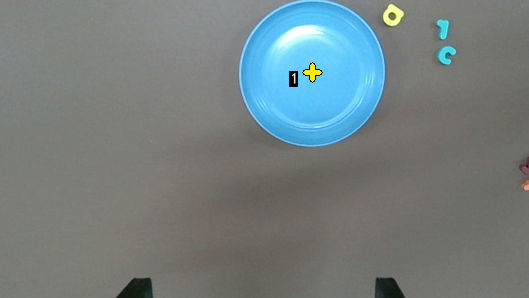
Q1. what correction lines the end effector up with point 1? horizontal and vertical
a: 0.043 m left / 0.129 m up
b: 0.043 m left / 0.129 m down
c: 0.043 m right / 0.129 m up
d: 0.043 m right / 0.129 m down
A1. c: 0.043 m right / 0.129 m up

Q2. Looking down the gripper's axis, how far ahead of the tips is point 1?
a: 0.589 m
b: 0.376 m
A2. b: 0.376 m

